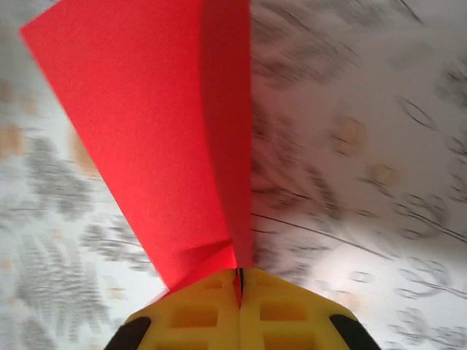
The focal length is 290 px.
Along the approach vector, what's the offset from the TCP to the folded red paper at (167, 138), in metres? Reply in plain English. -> 0.039m from the fingertips.
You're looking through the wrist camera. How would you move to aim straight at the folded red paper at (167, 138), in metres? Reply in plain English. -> Shift 0.028m left and 0.037m up.
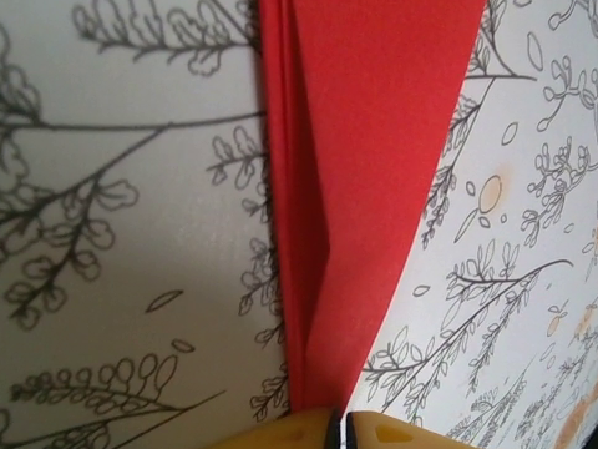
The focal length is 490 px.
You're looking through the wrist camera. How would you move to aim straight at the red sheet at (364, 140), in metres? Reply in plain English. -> Shift 0.003m right and 0.056m up.
